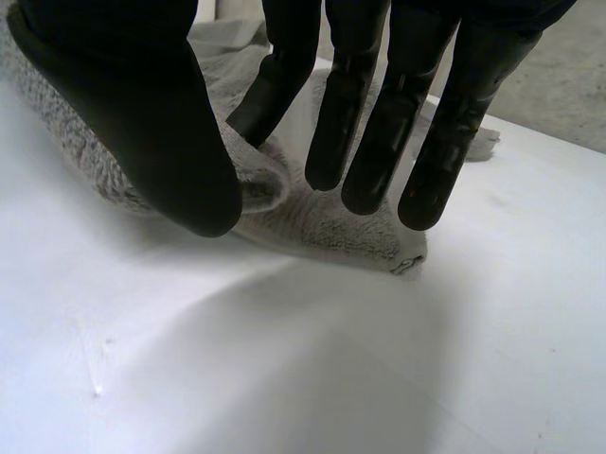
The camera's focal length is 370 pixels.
Question: How far from the camera would you say the surface at (585, 59) is? Roughly is fine.
Answer: Its depth is about 48 cm.

Question: How far from the camera would you say the surface at (543, 132) is? Roughly is fine.
Answer: Its depth is about 54 cm.

Question: How far from the camera would you say the surface at (547, 94) is? Roughly is fine.
Answer: Its depth is about 52 cm.

Question: How far from the camera would you say the surface at (581, 180) is? Roughly is fine.
Answer: Its depth is about 38 cm.

Question: How far from the camera would you say the surface at (513, 119) is? Roughly is fine.
Answer: Its depth is about 56 cm.

Question: How far from the camera would you say the surface at (548, 49) is? Roughly is fine.
Answer: Its depth is about 50 cm.

Question: How far apart, point to point, are the surface at (513, 119) and the surface at (543, 132)? Roughly is fine.
Answer: Close to 5 cm.

Question: Distance, the surface at (547, 94) to the surface at (548, 49)? Roughly is fine.
Answer: That's roughly 6 cm.

